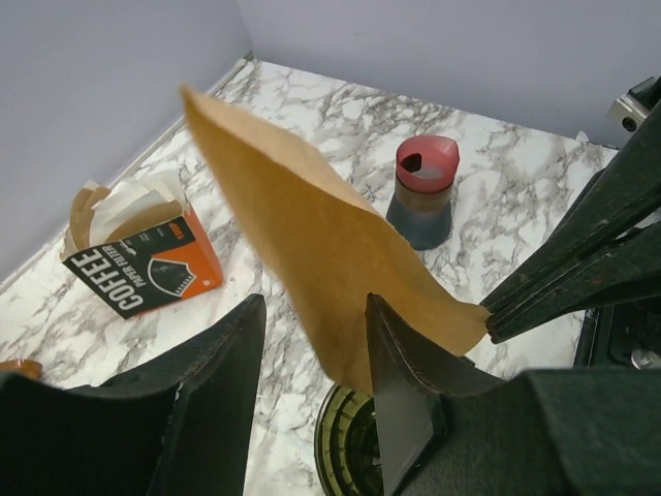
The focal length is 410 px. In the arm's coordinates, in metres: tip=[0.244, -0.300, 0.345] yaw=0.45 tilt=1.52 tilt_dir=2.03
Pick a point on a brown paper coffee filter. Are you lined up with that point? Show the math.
Brown paper coffee filter: at (334, 252)
Where the gripper would land if lowered straight down: (315, 304)
Offset right in the image ≈ 0.008 m
Offset up in the image ≈ 0.013 m
Image right, in the arm's axes = (cos(yaw), sin(yaw)) = (cos(0.45), sin(0.45)) = (0.900, 0.435)
Image up, in the arm's axes = (-sin(yaw), cos(yaw)) = (-0.435, 0.900)
Move = offset right × image right + offset up × image up = 0.008 × (0.900, 0.435) + 0.013 × (-0.435, 0.900) = (0.002, 0.015) m
Goal = tip + move = (0.244, -0.300) + (0.002, 0.015) = (0.246, -0.285) m
Length of the move = √(0.002² + 0.015²) = 0.015 m
Lined up (within 0.02 m)? 0.015 < 0.02, so yes
